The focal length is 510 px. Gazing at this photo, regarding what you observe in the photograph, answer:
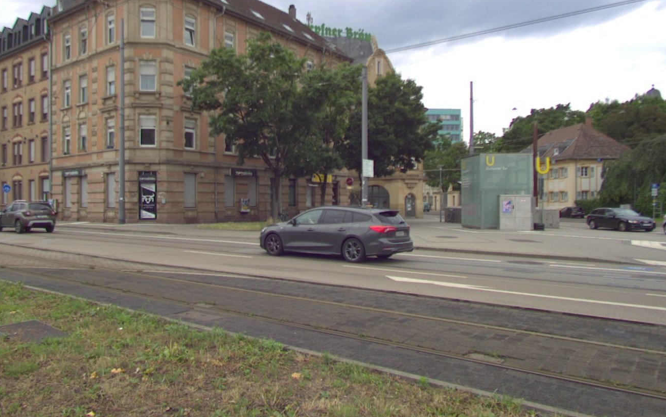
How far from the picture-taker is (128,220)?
3167cm

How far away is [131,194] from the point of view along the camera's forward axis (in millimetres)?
31762

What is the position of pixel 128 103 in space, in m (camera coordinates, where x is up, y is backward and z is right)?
(6.68, -31.72, -13.38)

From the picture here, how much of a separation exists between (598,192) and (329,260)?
68.9 m

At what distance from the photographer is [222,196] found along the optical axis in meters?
36.8

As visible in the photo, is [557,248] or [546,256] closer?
[546,256]

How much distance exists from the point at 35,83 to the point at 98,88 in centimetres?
973

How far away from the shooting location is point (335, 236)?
1366 cm

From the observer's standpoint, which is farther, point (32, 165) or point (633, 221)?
point (32, 165)

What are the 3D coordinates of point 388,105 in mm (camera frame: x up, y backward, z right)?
(7406, -38495, 4000)

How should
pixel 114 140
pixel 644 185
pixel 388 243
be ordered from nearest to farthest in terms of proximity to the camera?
pixel 388 243, pixel 114 140, pixel 644 185

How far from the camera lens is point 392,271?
1166 cm

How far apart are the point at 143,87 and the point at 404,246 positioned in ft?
85.3

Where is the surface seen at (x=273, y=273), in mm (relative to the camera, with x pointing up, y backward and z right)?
(-1348, -10879, -1286)

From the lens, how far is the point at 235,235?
24.7 m

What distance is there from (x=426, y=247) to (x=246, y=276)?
480 centimetres

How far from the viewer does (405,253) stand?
41.3 ft

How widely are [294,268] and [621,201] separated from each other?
205 ft

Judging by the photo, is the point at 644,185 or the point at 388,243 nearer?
the point at 388,243

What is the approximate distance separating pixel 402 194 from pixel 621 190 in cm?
2459

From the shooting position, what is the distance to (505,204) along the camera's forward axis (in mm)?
28224

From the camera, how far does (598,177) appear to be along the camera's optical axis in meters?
73.2

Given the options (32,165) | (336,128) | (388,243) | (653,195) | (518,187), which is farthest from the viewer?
(653,195)
